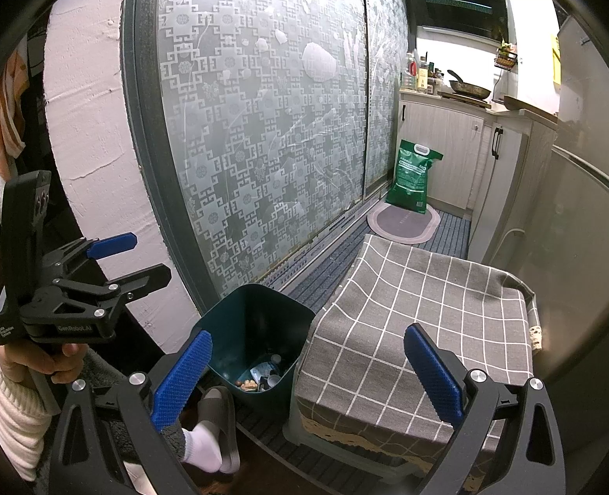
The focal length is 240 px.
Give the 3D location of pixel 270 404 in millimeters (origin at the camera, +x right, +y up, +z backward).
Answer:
(-65, -294, -377)

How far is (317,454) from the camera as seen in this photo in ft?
1.400

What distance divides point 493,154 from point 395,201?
0.745 meters

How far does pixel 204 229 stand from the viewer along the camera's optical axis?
524 millimetres

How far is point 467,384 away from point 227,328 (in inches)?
21.86

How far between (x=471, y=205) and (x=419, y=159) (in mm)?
442

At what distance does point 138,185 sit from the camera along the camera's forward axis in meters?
0.323

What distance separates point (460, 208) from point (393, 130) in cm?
68.0

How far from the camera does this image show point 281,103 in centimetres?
56.0

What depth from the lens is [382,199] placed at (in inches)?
57.08

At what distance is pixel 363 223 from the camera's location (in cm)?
126.3

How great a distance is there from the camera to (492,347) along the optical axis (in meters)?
0.199

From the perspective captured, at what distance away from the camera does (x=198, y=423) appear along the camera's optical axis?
17.28 inches

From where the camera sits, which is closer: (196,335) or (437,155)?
(196,335)

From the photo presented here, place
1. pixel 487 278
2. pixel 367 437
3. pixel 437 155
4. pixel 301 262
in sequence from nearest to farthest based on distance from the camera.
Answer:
pixel 367 437
pixel 487 278
pixel 301 262
pixel 437 155

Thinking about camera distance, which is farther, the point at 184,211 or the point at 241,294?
the point at 241,294

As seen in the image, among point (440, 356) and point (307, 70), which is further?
point (307, 70)

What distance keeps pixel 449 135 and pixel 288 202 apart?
108.8 cm

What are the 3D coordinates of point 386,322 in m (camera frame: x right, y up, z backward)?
(0.093, -0.084, -0.250)

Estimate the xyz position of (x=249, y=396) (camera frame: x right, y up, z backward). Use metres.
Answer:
(-0.096, -0.255, -0.346)

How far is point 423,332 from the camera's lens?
3.68 inches

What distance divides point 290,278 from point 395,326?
0.660 meters

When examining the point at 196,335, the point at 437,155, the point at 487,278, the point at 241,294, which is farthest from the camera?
the point at 437,155
